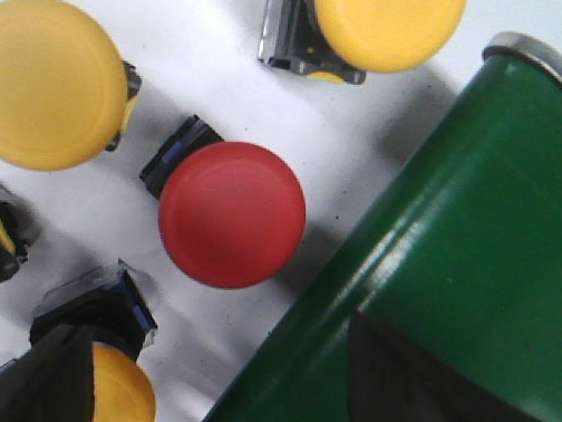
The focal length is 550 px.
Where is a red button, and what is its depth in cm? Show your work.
Location: (232, 214)
Edges: (158, 215), (306, 215)
Size in the image = 306 − 158 = 148 px
True size ≈ 3.8 cm
Depth = focal length × true size / size in the image = 550 × 3.8 / 148 = 14.1 cm
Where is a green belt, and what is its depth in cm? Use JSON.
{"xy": [430, 271], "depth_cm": 15.7}
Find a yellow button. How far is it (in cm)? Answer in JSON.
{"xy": [38, 82], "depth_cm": 12.3}
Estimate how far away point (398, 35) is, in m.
0.134
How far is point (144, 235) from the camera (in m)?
0.212
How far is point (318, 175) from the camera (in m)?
0.217
